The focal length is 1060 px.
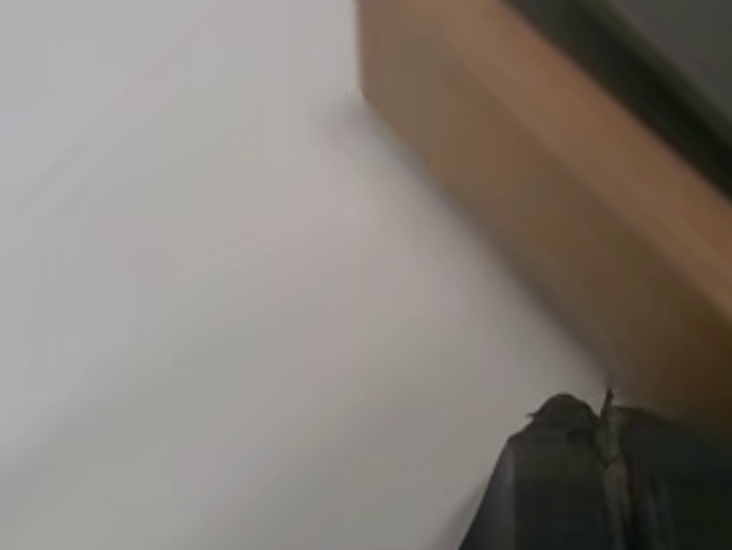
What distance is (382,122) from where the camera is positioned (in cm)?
14.2

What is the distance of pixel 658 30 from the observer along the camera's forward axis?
0.108 m

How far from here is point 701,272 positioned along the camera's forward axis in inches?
3.85

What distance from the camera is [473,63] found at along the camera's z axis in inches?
4.41

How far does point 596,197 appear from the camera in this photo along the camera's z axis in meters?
0.100

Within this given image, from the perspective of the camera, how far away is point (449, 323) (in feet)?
0.405

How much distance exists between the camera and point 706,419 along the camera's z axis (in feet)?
0.324

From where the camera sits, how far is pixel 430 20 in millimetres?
116
